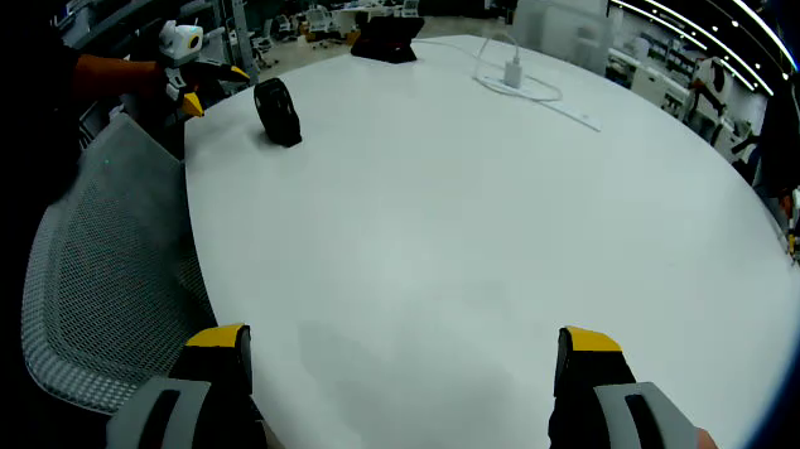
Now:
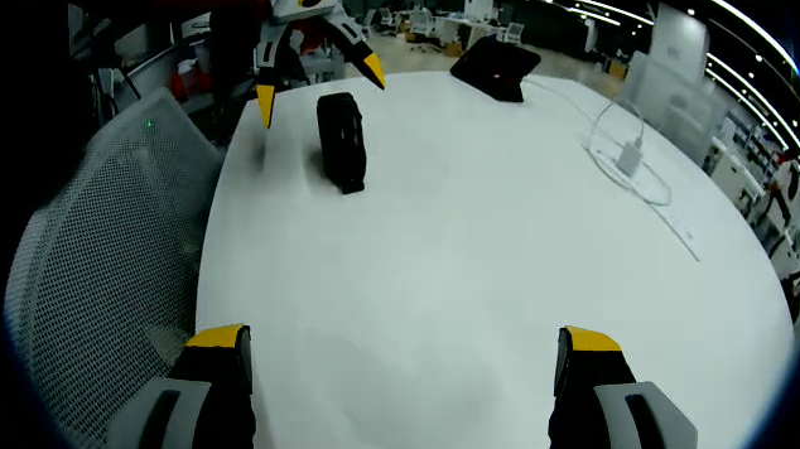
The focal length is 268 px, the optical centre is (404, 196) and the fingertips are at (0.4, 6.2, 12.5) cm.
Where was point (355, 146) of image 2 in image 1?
[289, 114]
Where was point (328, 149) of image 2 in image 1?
[269, 120]
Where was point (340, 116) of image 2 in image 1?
[273, 93]
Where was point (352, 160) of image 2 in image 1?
[289, 127]
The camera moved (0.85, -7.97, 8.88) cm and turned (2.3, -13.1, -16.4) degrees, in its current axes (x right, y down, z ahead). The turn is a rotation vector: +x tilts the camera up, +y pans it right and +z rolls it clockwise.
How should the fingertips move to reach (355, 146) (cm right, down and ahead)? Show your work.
In image 1: (289, 114)
Lens distortion: too large to triangulate
Estimated depth: about 27.2 cm
Right of the camera: about -5.1 cm
Down from the camera: about -5.2 cm
Offset = (right, down, depth) - fingertips = (-5.1, -5.2, 27.2) - (0.4, 6.2, 12.5) = (-5.5, -11.4, 14.7) cm
Between the fingers? no
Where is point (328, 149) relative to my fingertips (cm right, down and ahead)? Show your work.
In image 1: (269, 120)
Lens distortion: too large to triangulate
Estimated depth: about 28.0 cm
Right of the camera: about -8.2 cm
Down from the camera: about -5.1 cm
Offset = (right, down, depth) - fingertips = (-8.2, -5.1, 28.0) - (0.4, 6.2, 12.5) = (-8.6, -11.3, 15.5) cm
Between the fingers? no
